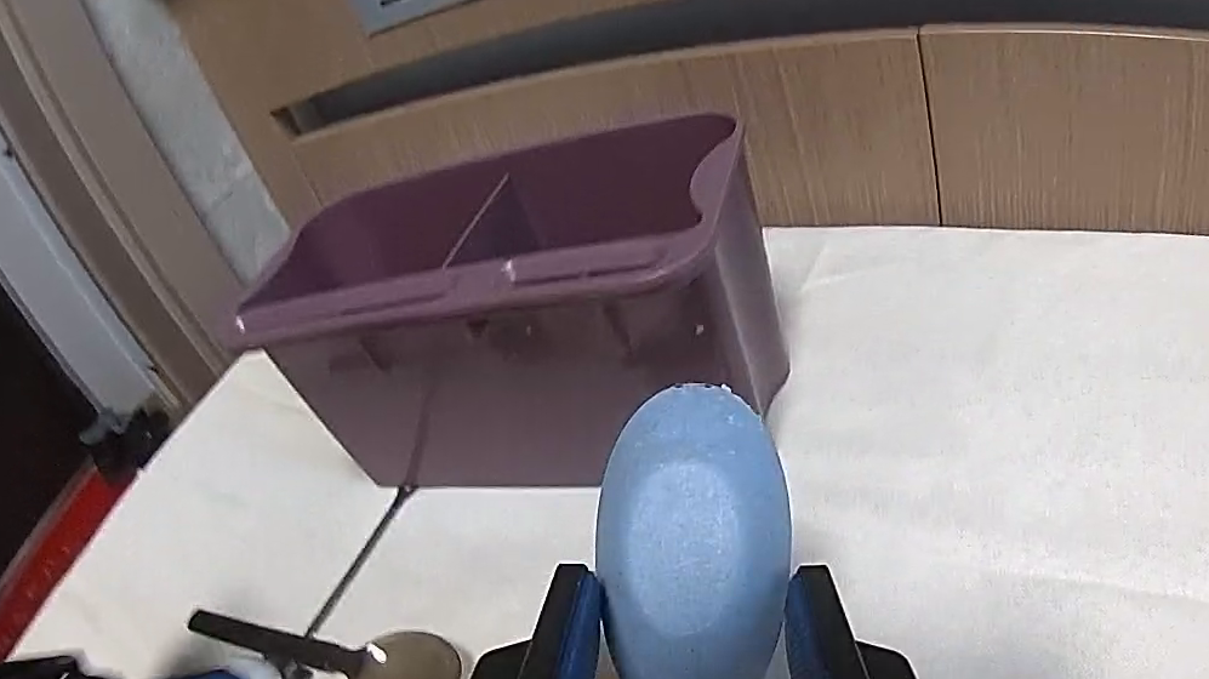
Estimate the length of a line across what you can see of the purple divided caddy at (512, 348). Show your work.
True size ≈ 12.7 cm
Edge pixels: (475, 159), (540, 485)
Apparent size = √((540 − 475)² + (485 − 159)²) = 332 px
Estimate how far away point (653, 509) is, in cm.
12.2
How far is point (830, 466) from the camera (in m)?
0.25
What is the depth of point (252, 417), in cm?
37.4
